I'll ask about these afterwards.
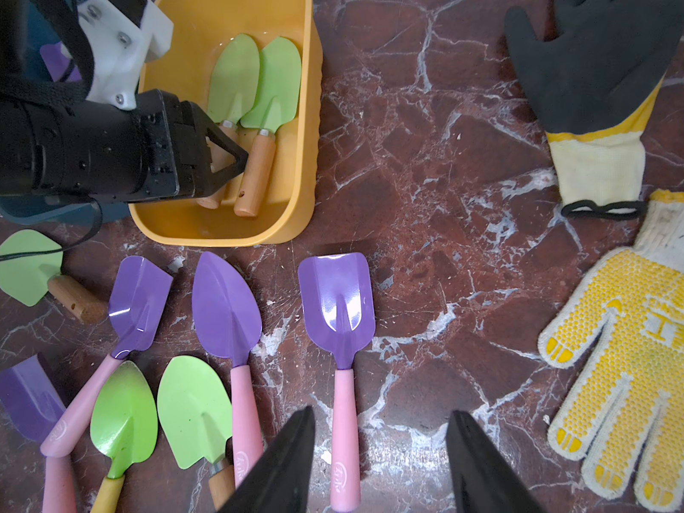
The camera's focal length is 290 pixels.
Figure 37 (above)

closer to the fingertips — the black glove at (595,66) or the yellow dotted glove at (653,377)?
yellow dotted glove
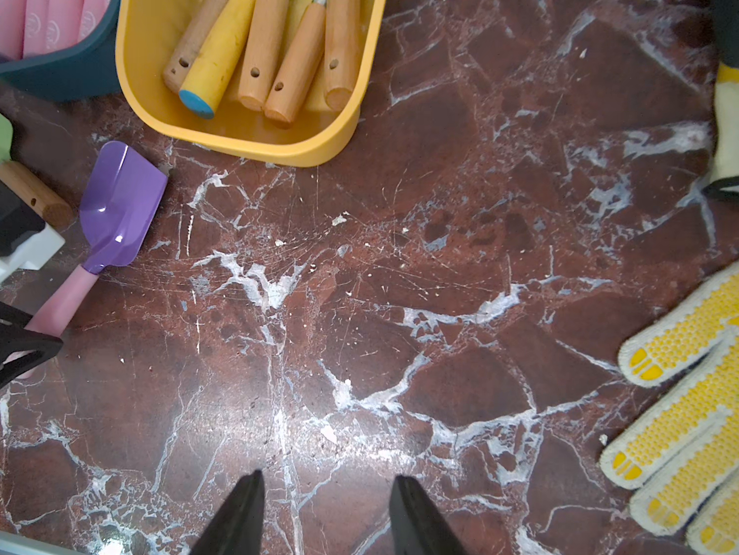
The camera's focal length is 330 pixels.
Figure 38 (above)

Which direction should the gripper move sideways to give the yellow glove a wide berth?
left
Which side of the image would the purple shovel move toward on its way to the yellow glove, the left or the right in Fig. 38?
right
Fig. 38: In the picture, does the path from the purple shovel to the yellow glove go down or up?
down
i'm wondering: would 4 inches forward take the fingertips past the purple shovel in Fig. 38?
No
